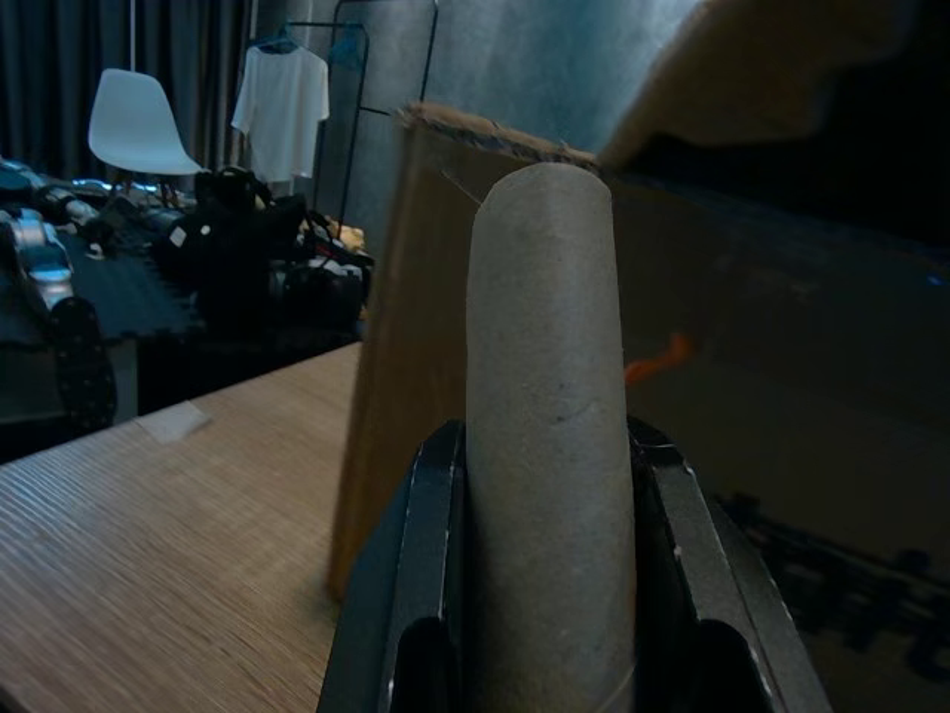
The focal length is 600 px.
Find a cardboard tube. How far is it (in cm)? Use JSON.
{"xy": [549, 642], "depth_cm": 6.7}
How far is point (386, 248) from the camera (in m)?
0.208
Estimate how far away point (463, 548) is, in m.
0.077
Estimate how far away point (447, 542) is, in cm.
6.8
